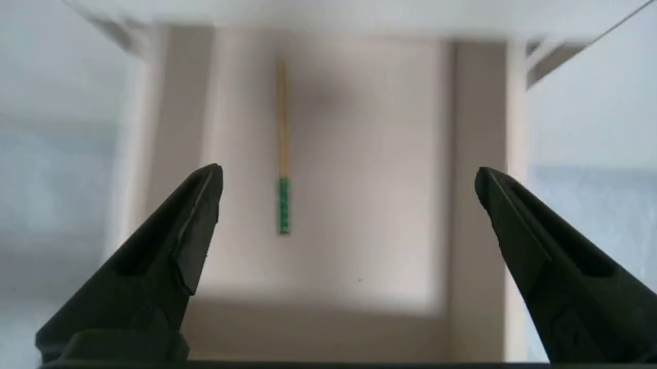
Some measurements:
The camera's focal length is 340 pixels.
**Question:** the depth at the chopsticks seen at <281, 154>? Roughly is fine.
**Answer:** 17 in.

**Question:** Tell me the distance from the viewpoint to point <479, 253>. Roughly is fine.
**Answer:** 13 in.

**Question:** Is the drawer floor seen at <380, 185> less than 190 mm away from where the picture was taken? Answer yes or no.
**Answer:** No.

